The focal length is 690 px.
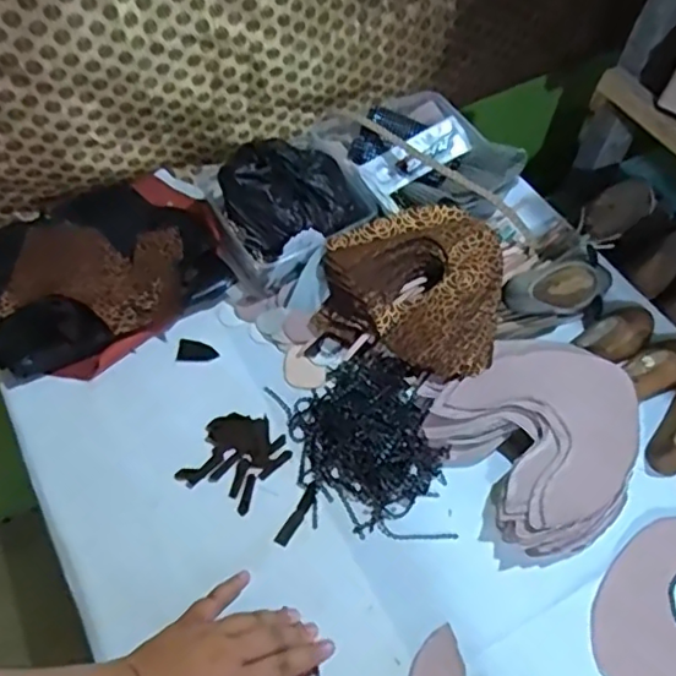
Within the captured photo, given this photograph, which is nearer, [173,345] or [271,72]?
[173,345]

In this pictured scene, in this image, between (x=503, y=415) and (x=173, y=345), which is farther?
(x=173, y=345)

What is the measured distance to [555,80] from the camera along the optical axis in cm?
123.0

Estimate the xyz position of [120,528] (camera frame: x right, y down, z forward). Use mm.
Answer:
(-196, 172, 615)

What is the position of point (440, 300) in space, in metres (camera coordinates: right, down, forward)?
(0.104, -0.038, 0.701)

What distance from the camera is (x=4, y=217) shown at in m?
0.83

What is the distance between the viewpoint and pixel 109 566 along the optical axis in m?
0.60

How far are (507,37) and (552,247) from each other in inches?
14.13

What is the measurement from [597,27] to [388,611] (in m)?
0.93

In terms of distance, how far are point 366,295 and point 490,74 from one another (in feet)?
1.73

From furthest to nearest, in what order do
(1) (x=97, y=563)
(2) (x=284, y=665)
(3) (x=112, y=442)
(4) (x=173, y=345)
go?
(4) (x=173, y=345) > (3) (x=112, y=442) > (1) (x=97, y=563) > (2) (x=284, y=665)

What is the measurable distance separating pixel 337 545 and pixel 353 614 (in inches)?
2.40

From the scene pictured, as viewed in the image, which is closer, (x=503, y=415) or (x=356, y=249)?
(x=503, y=415)

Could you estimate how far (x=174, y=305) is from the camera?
723 millimetres

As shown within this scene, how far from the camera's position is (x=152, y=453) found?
658 mm

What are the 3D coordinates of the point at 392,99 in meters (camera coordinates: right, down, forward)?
(0.074, -0.325, 0.942)

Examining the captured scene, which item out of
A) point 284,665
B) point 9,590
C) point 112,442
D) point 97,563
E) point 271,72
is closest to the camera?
point 284,665

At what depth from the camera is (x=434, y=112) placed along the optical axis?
2.970 feet

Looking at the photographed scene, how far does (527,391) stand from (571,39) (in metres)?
0.67

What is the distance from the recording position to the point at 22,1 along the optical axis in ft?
2.02

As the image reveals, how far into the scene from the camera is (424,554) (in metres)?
0.63

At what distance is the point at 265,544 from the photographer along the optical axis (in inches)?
24.44

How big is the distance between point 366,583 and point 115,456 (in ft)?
0.87
